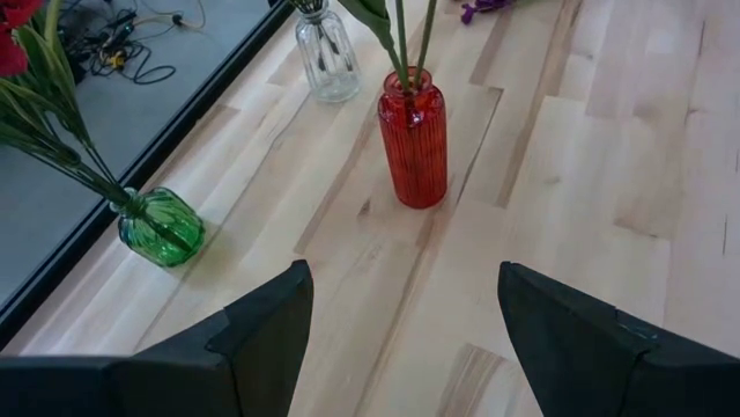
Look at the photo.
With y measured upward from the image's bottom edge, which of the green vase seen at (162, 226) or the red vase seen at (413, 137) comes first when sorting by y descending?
The red vase.
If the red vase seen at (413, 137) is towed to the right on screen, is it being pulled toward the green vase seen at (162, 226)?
No.
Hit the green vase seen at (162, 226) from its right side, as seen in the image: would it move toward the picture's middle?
No.
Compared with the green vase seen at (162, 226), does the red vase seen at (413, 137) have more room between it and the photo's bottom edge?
Yes.
